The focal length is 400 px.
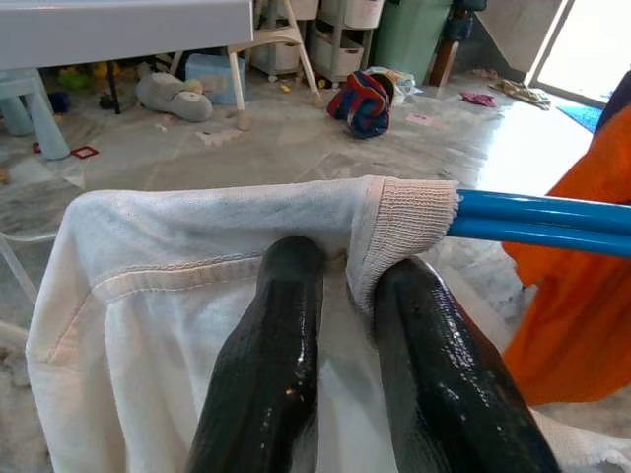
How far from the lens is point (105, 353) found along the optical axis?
0.126 m

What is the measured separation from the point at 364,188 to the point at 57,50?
1.207 ft

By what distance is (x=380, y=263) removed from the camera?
0.265 ft

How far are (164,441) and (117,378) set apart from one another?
0.082ft

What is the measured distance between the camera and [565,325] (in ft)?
2.617

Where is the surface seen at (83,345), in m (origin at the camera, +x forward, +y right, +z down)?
(0.125, -0.075, 0.035)

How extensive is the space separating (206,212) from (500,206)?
73mm

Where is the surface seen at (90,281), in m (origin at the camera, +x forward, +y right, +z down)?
(0.118, -0.068, 0.014)

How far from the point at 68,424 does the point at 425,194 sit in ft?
0.440

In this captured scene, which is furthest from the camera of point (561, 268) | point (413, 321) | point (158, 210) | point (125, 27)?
point (561, 268)

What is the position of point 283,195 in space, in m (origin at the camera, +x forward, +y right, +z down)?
(0.093, -0.009, -0.009)

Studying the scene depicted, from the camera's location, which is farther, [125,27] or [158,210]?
[125,27]

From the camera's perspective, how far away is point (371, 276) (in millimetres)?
83

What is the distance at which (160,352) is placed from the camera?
0.391 ft

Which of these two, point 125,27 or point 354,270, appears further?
point 125,27

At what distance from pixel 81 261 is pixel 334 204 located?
0.267ft

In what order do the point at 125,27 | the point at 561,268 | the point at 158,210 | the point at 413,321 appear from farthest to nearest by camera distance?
the point at 561,268 → the point at 125,27 → the point at 158,210 → the point at 413,321

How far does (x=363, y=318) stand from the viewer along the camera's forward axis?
9.2 centimetres

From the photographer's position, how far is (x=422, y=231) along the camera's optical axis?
3.03 inches

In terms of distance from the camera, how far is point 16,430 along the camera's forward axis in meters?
0.780

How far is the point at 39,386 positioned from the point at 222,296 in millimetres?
72

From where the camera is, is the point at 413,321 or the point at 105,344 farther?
the point at 105,344

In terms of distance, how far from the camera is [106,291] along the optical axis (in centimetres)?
11.6
